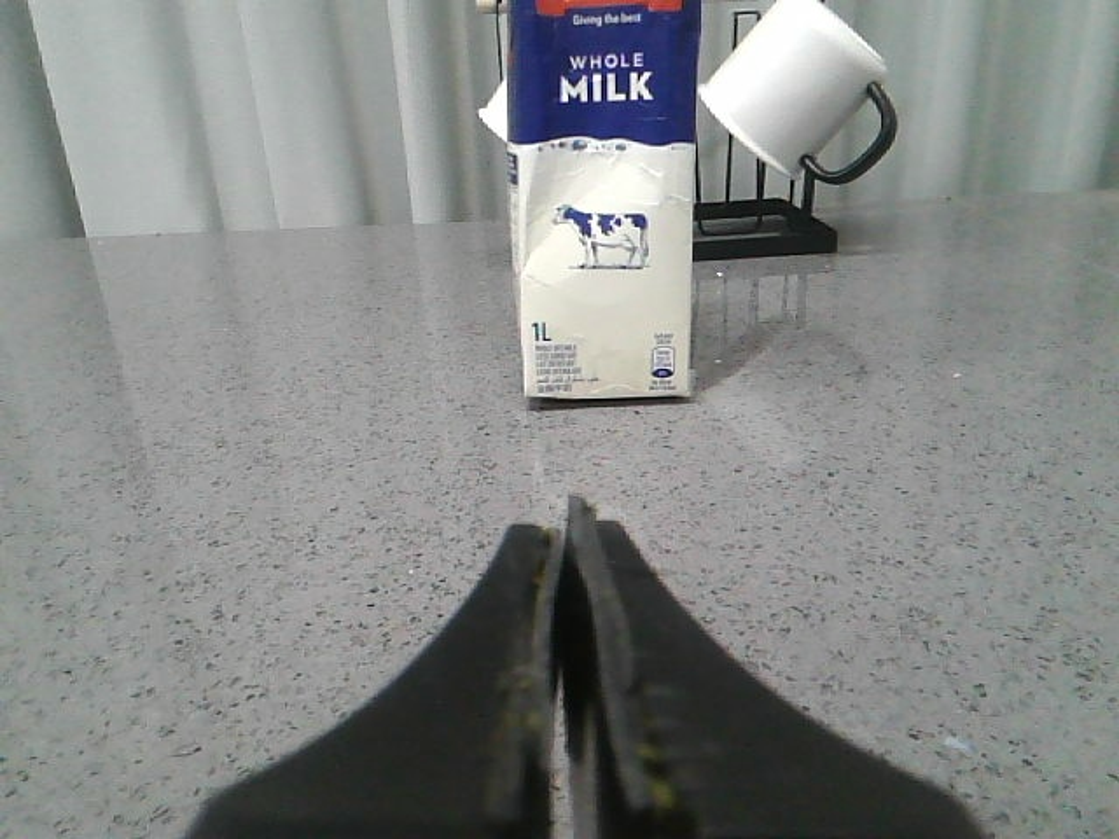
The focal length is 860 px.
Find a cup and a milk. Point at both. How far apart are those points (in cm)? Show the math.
Cup: at (801, 70), depth ~ 52.6 cm
Milk: at (600, 70), depth ~ 32.9 cm
Difference across the image ~ 14.9 cm
Depth difference = 52.6 - 32.9 = 19.7 cm
Total distance = sqrt(difference across the image**2 + depth difference**2) = sqrt(14.9**2 + 19.7**2) = 24.7 cm
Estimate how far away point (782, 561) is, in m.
0.27
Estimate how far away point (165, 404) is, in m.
0.41
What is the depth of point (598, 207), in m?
0.35
